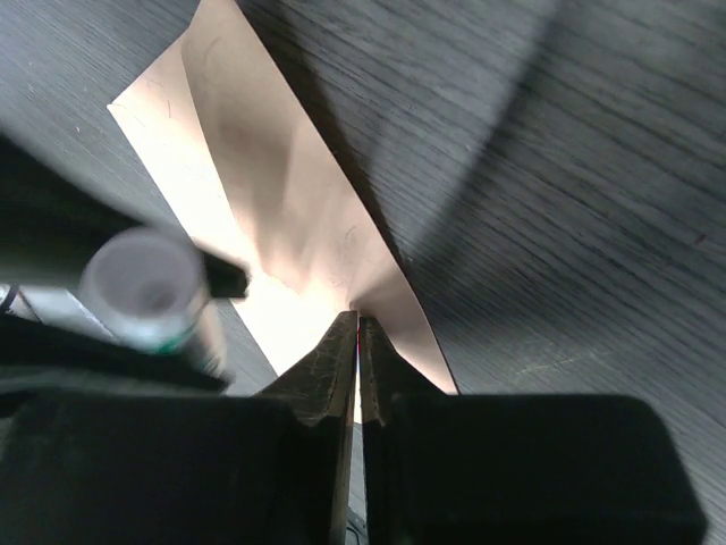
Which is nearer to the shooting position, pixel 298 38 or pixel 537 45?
pixel 537 45

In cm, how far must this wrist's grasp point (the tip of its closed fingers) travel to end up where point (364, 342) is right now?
3.1

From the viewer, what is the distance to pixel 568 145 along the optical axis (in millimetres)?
78

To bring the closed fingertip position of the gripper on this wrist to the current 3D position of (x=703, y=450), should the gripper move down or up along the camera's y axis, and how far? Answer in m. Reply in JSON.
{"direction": "down", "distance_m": 0.022}

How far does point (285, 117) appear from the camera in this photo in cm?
11.2

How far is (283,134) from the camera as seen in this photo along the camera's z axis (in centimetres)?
11.6

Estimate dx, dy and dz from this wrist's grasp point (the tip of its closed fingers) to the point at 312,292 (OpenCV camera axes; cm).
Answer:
(-1.5, -1.1, 0.6)

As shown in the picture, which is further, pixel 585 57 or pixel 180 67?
pixel 180 67

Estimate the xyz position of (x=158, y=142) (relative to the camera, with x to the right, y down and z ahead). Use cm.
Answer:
(-7.7, -4.8, 16.4)

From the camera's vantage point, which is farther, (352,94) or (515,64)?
(352,94)

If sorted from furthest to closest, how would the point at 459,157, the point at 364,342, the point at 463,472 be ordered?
1. the point at 364,342
2. the point at 459,157
3. the point at 463,472

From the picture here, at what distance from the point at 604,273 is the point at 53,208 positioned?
0.352 ft

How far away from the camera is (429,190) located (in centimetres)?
10.2

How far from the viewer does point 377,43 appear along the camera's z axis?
8.9 cm

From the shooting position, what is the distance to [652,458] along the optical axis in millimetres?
32

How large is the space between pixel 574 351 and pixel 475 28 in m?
0.073

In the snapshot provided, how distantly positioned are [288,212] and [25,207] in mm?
67

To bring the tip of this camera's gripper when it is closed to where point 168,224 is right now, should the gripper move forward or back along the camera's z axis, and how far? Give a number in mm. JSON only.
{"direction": "forward", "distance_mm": 55}

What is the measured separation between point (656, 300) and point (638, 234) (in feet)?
0.048

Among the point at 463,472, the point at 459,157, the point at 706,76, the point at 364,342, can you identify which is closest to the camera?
the point at 463,472

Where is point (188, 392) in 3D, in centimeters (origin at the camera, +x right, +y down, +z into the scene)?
(-3.9, 2.7, 9.8)

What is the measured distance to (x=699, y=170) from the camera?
6.8 cm

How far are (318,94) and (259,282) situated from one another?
0.090 metres

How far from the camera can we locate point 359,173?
113 mm

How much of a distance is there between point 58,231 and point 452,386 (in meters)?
0.113

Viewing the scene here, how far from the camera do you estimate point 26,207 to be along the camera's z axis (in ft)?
0.269

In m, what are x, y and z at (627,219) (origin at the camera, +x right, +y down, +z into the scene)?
(0.047, -0.009, 0.079)
